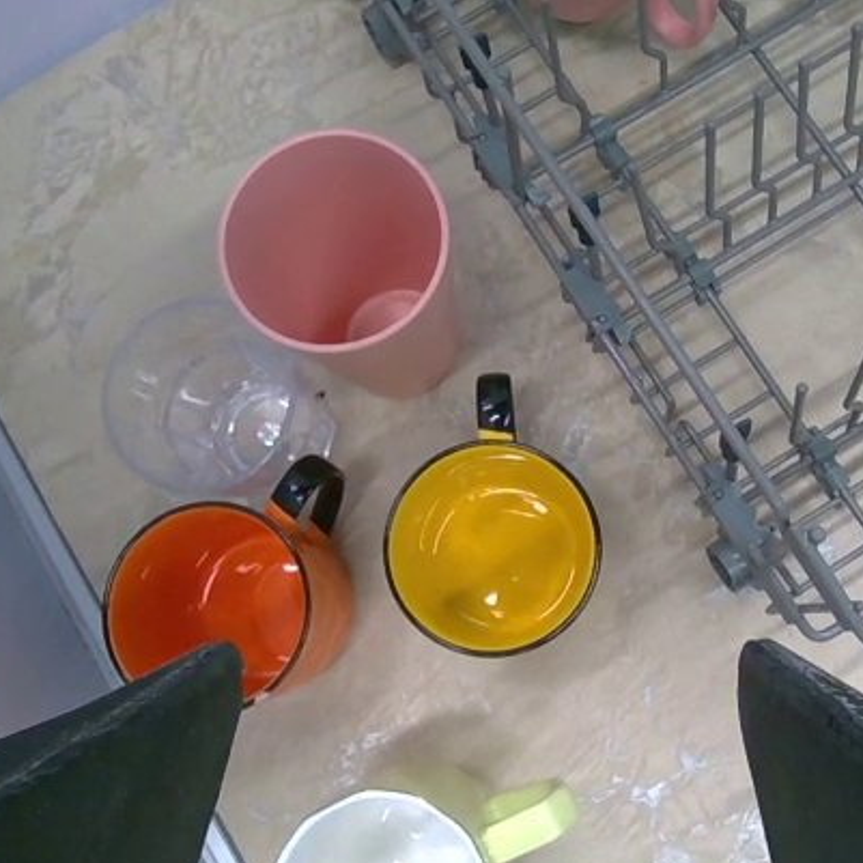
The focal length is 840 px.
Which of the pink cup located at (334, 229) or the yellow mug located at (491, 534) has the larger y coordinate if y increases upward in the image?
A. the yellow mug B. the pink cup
B
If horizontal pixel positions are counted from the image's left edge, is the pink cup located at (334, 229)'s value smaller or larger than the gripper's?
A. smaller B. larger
A
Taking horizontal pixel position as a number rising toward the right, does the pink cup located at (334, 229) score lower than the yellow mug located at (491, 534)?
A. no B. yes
B
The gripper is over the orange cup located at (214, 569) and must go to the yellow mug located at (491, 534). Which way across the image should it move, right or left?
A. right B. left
A
